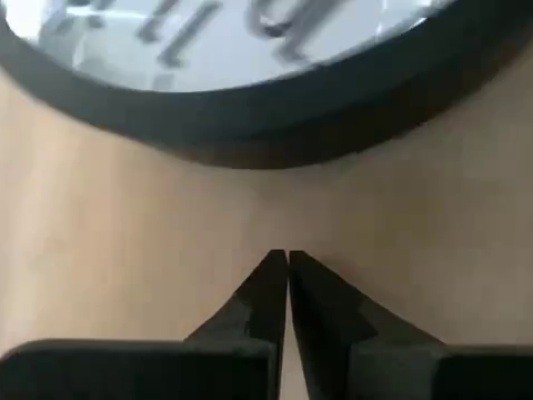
how much sideways and how much vertical for the gripper to target the clock
Go 1.0 cm to the left and 4.8 cm up.
